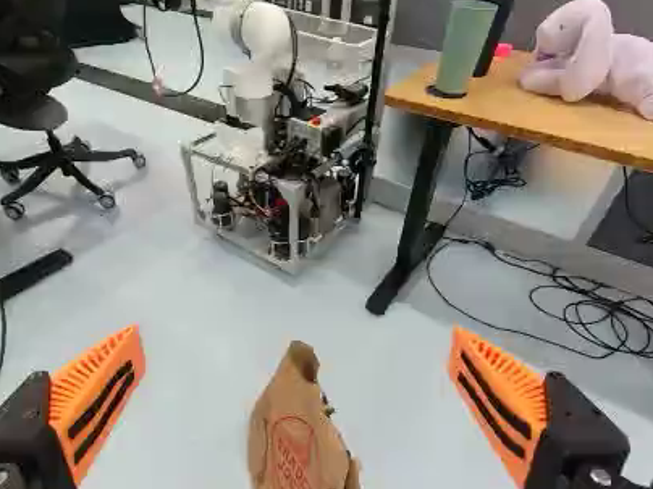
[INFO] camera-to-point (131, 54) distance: 3.8 metres
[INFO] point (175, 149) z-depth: 2.2 metres
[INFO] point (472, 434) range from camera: 1.0 metres
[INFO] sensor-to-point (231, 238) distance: 1.4 metres
